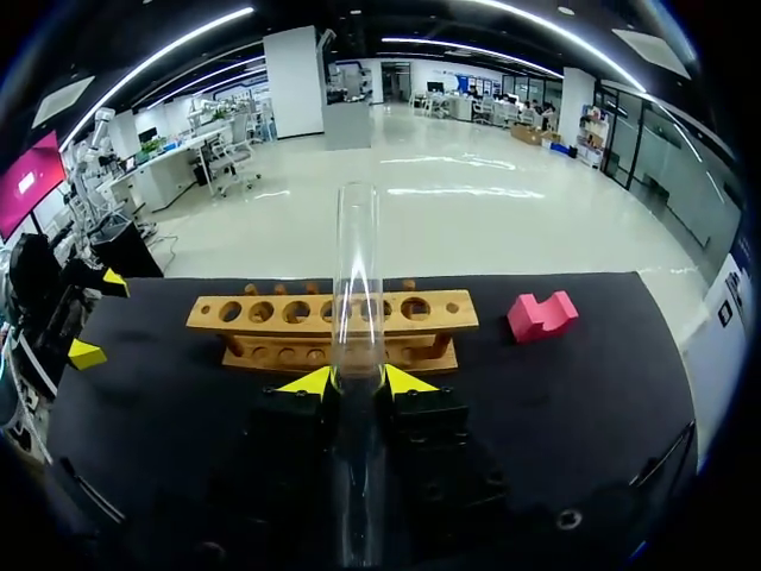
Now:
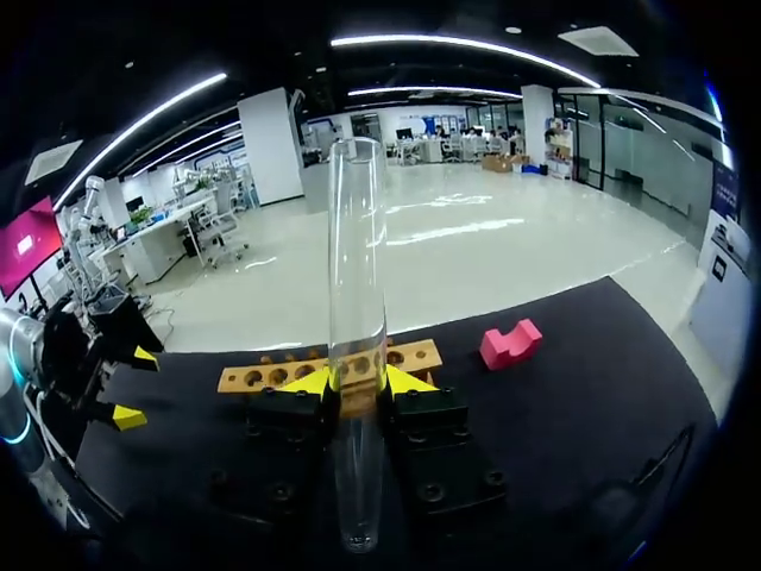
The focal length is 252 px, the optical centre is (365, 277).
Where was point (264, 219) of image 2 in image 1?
[280, 152]
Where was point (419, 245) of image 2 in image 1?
[436, 197]
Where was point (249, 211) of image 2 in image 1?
[265, 143]
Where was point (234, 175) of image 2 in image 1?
[254, 108]
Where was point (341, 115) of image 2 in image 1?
[372, 60]
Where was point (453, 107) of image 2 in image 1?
[490, 71]
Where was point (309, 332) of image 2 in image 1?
[314, 265]
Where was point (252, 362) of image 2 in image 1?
[237, 291]
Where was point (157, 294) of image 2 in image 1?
[163, 221]
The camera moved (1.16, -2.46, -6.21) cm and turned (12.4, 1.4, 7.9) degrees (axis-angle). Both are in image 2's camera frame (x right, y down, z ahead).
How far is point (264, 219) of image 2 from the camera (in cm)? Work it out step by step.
Match in image 1: (280, 152)
Lens distortion: too large to triangulate
Depth by eye ≈ 401.5 cm
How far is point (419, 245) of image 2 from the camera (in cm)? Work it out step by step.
Match in image 1: (436, 197)
Lens distortion: small
Corrected for the turn = (436, 197) rotated by (-12.4, -1.4, -7.9) degrees = (419, 246)
Shift in y = 246 - 245 = 1 px, too small to triangulate
Depth by eye ≈ 243.0 cm
